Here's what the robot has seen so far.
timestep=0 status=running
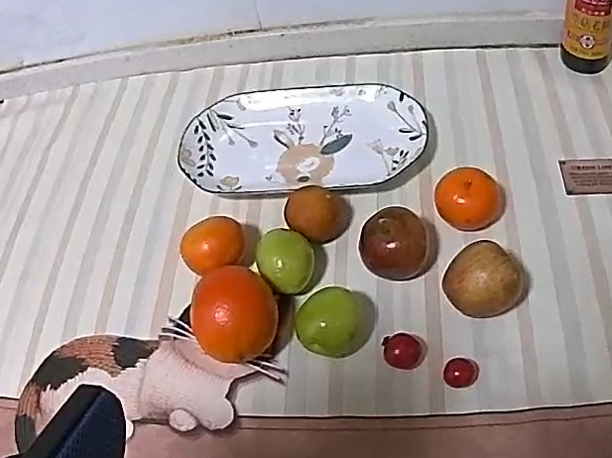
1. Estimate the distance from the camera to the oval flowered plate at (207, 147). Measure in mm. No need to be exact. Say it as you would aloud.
six hundred ninety-three millimetres
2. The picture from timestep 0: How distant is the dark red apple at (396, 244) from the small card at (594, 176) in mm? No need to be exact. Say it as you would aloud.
two hundred forty-four millimetres
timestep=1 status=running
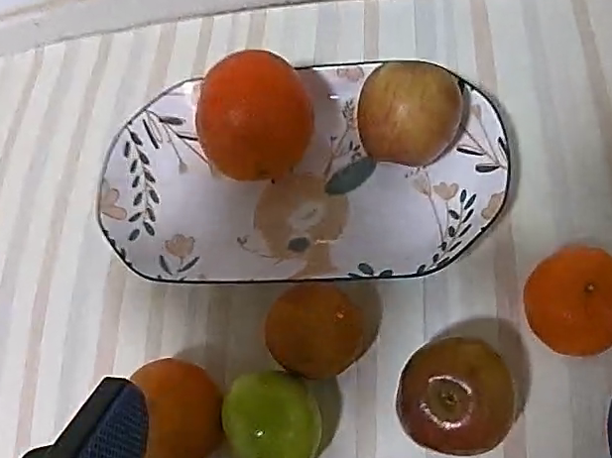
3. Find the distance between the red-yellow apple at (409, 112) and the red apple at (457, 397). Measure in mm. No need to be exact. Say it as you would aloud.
one hundred sixty-three millimetres
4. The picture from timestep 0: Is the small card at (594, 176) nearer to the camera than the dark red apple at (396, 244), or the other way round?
the dark red apple
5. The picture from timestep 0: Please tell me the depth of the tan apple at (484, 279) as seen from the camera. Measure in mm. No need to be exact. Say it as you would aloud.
five hundred thirteen millimetres
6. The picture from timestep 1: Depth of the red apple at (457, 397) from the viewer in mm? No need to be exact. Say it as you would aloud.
two hundred ninety-five millimetres
